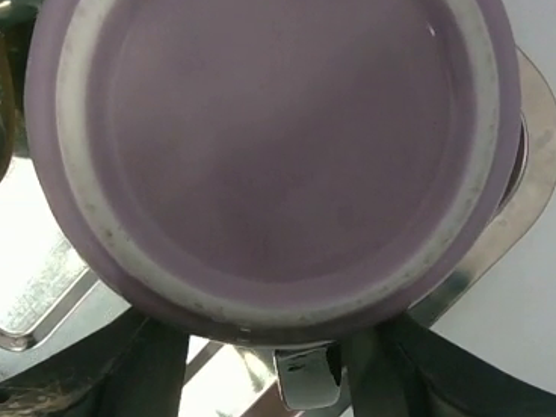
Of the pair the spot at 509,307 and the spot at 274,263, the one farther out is the spot at 509,307.
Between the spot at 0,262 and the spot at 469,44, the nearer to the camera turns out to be the spot at 469,44.
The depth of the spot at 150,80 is 97mm.
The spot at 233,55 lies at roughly 98mm from the camera.
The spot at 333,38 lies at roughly 98mm from the camera.
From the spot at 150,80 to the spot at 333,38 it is 31mm.
